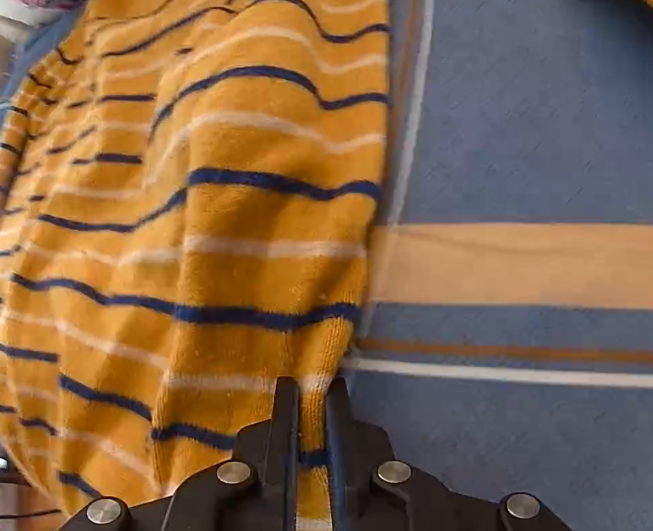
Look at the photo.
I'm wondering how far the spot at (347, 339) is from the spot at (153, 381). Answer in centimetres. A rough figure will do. Roughly 9 centimetres.
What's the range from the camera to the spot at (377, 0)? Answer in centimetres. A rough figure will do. Roughly 16 centimetres.
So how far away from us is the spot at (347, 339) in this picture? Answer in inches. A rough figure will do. Roughly 5 inches.
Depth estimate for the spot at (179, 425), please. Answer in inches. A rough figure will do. Roughly 5 inches.
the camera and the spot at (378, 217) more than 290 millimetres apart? No.
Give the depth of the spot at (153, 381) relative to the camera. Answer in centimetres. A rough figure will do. Roughly 16 centimetres.
